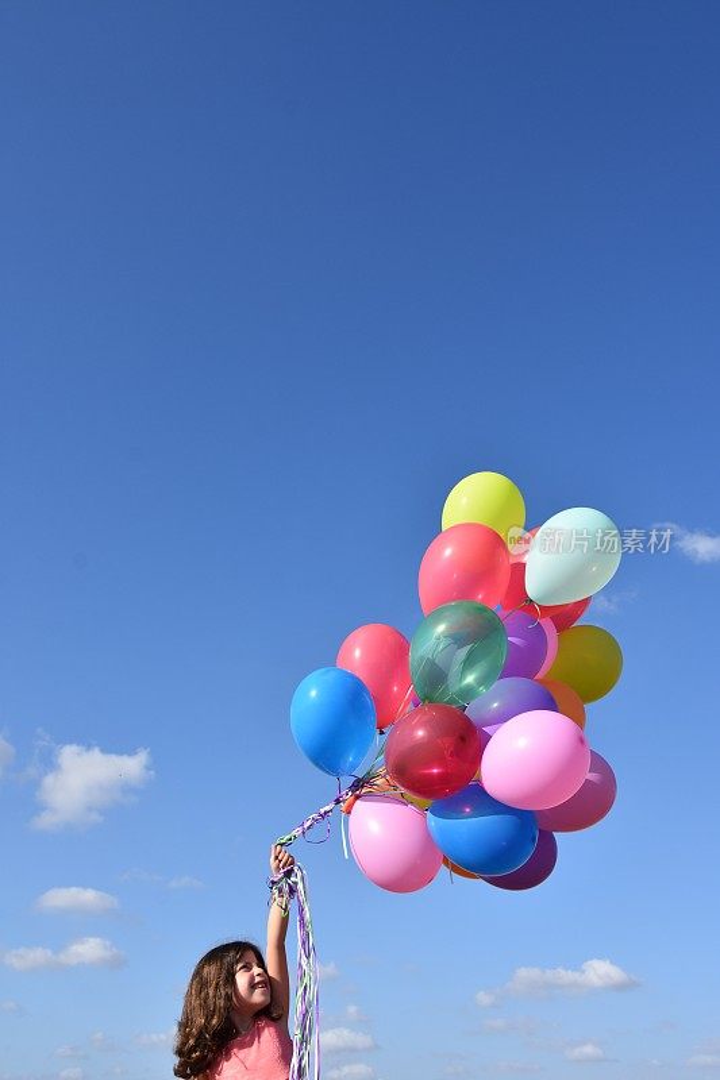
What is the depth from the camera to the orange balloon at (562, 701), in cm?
528.5
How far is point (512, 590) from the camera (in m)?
5.26
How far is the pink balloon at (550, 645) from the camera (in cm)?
524.6
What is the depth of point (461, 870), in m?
5.09
